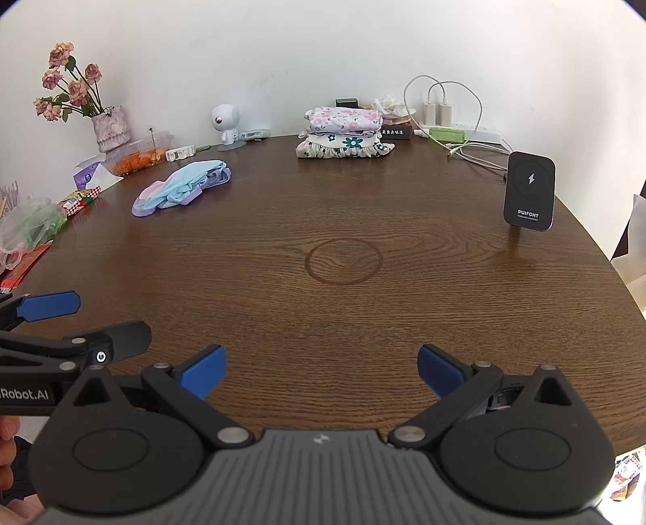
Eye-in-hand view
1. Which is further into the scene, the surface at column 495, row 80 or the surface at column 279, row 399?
the surface at column 495, row 80
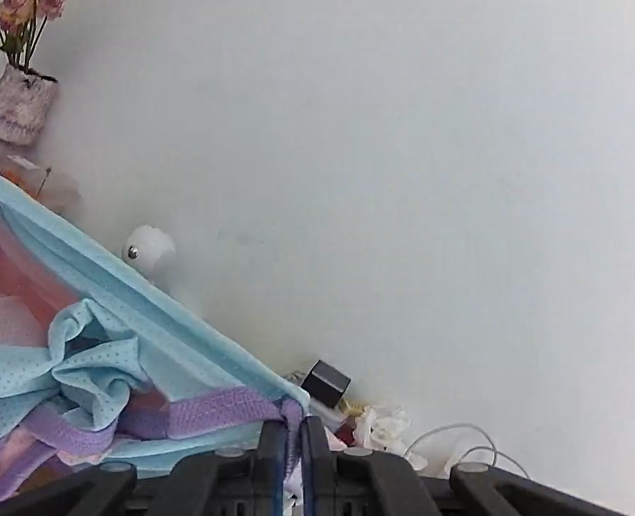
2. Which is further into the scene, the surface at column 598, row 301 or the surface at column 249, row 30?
the surface at column 249, row 30
